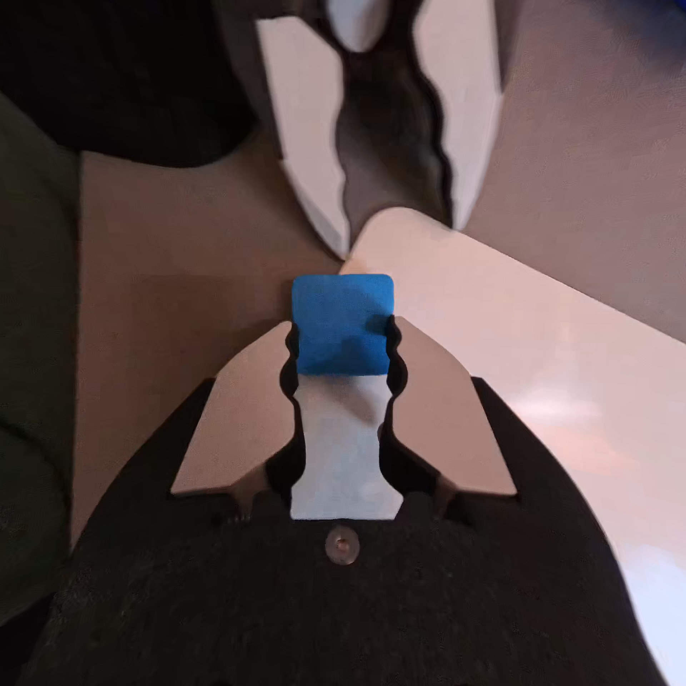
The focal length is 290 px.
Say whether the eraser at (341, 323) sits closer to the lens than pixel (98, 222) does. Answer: yep
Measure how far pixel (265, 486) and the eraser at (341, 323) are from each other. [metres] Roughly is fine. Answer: 0.09 meters
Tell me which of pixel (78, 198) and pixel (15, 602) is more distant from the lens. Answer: pixel (78, 198)
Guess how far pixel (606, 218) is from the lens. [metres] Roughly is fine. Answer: 0.15 meters
